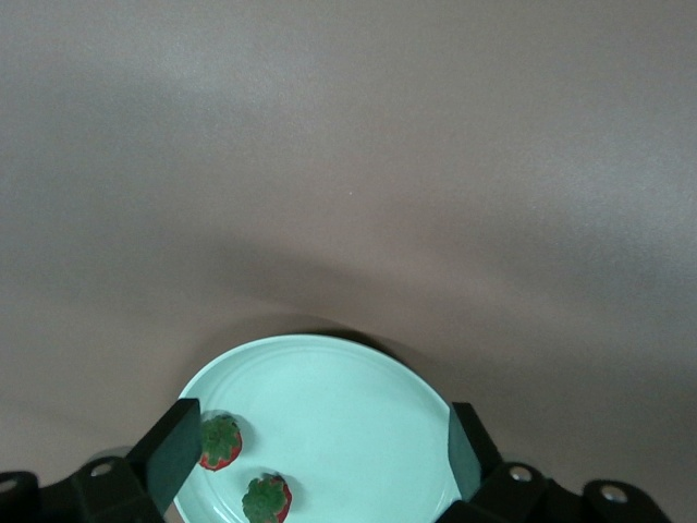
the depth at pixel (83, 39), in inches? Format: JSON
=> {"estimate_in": 9.6}
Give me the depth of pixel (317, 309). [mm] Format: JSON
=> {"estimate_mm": 264}
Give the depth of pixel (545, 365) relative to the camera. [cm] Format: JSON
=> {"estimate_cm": 25.2}
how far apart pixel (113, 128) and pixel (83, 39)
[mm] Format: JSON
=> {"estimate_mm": 51}
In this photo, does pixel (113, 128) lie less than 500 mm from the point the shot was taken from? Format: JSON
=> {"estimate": true}
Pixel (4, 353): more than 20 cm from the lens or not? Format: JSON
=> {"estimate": true}
